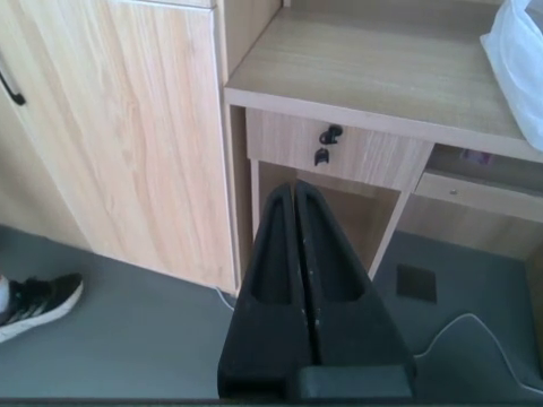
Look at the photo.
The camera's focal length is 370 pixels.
1. Depth check: is the spot at (501, 257) in front of the spot at (50, 294) from the camera's point of view? Answer yes or no.
No
2. Looking at this photo, what's the depth of the spot at (93, 106)?
About 67.0 cm from the camera.
3. At what distance from the camera does the spot at (368, 137) appear?
Close to 59.3 cm.
4. From where this photo was taken, how far away is the spot at (476, 215)?
It's about 116.5 cm away.
5. does the spot at (78, 278) sit further than 240 cm away from the lens
Answer yes or no.
No
6. If I'm looking through this camera, how far away is the spot at (67, 201)?
92.0 cm, roughly.
7. How much is the distance from the spot at (501, 257) to the spot at (67, 201)?
132.6 cm
